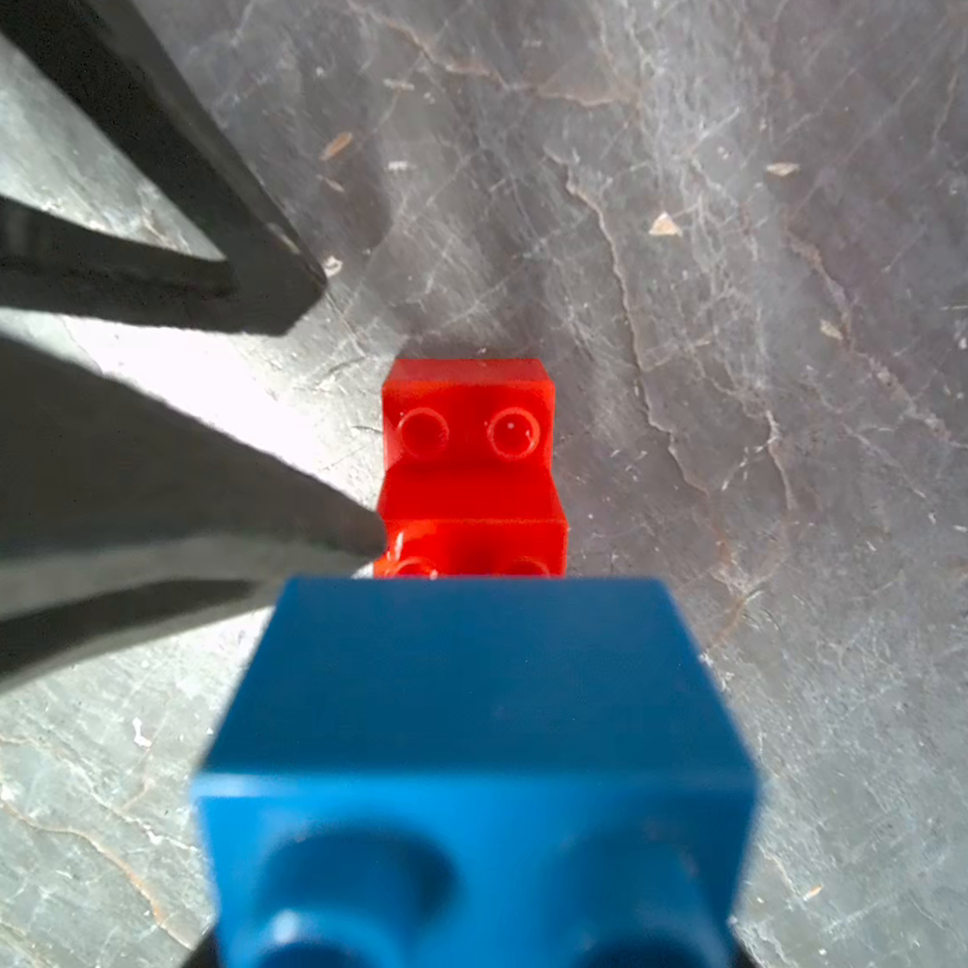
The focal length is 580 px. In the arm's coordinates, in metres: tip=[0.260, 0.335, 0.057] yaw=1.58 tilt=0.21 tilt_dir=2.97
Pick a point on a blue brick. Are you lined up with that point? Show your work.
Blue brick: pixel (503, 854)
Spot straight below the gripper: (460, 607)
Offset right in the image ≈ 0.000 m
Offset up in the image ≈ 0.040 m (as if seen from straight overhead; perspective puts the point's pixel below the landing spot)
Image right, in the arm's axes = (cos(yaw), sin(yaw)) = (cos(1.58), sin(1.58)) = (-0.009, 1.000)
Image up, in the arm's axes = (-sin(yaw), cos(yaw)) = (-1.000, -0.009)
Move = offset right * image right + offset up * image up = 0.000 * (-0.009, 1.000) + 0.040 * (-1.000, -0.009) = (-0.040, 0.000) m
Goal = tip + move = (0.260, 0.335) + (-0.040, 0.000) = (0.220, 0.335) m
Distance to move = sqrt((-0.040)^2 + 0.000^2) = 0.040 m
Lined up (within 0.02 m)? 0.040 >= 0.02, so no
